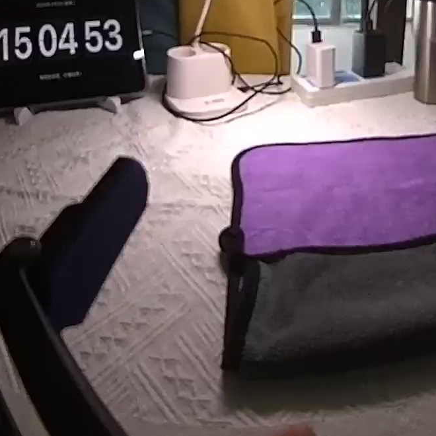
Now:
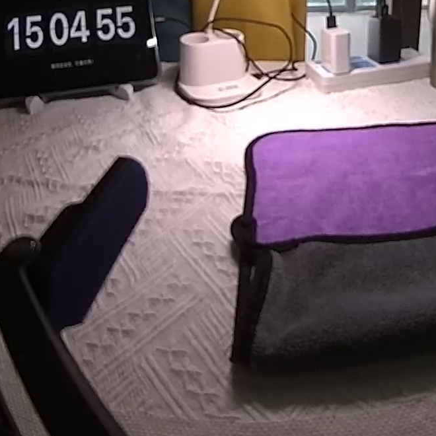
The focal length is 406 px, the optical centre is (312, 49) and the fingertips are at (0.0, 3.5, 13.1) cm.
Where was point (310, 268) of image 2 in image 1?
[297, 277]
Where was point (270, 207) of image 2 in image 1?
[257, 218]
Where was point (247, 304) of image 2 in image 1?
[236, 313]
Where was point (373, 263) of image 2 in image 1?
[358, 272]
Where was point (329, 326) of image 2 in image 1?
[317, 333]
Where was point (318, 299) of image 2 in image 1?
[305, 307]
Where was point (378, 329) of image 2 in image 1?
[364, 336]
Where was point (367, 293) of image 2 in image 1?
[353, 301]
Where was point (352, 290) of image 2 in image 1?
[338, 298]
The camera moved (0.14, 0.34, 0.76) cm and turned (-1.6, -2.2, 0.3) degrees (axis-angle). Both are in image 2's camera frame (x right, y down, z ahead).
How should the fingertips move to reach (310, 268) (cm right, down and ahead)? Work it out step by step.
Same point in image 1: (297, 277)
Lens distortion: too large to triangulate
Depth by eye ≈ 23.3 cm
Right of the camera ≈ -0.1 cm
Down from the camera ≈ 14.0 cm
From the fingertips = (right, down, depth) - fingertips = (-0.1, 14.0, 23.3) - (0.0, 3.5, 13.1) = (-0.1, 10.5, 10.2) cm
Between the fingers? no
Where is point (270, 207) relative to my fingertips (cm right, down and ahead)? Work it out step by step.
Same point in image 1: (257, 218)
Lens distortion: too large to triangulate
Depth by eye ≈ 30.6 cm
Right of the camera ≈ -3.3 cm
Down from the camera ≈ 12.6 cm
From the fingertips = (right, down, depth) - fingertips = (-3.3, 12.6, 30.6) - (0.0, 3.5, 13.1) = (-3.3, 9.1, 17.5) cm
Between the fingers? no
